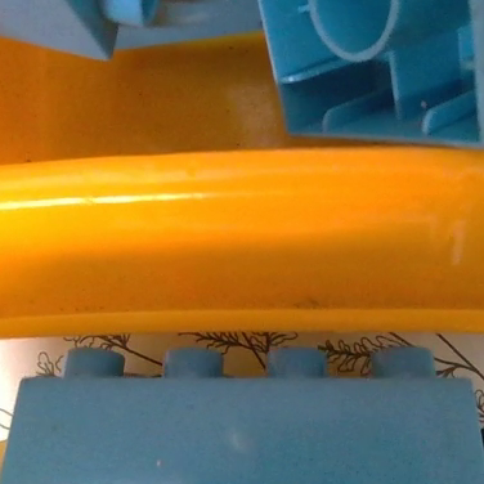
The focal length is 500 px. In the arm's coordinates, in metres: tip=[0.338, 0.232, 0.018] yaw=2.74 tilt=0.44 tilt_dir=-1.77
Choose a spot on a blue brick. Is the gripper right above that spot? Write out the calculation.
Blue brick: pixel (238, 452)
Going straight down, the gripper lands at: (267, 456)
Error right in the picture ≈ -0.002 m
Error up in the picture ≈ 0.010 m
Picture right, in the arm's axes = (cos(yaw), sin(yaw)) = (cos(2.74), sin(2.74)) = (-0.920, 0.391)
Picture up, in the arm's axes = (-sin(yaw), cos(yaw)) = (-0.391, -0.920)
Move = error right * picture right + error up * picture up = -0.002 * (-0.920, 0.391) + 0.010 * (-0.391, -0.920) = (-0.002, -0.010) m
New position = tip + move = (0.338, 0.232) + (-0.002, -0.010) = (0.336, 0.222) m
Distance to move = sqrt((-0.002)^2 + (-0.010)^2) = 0.010 m
Lined up (within 0.02 m)? 0.010 < 0.02, so yes
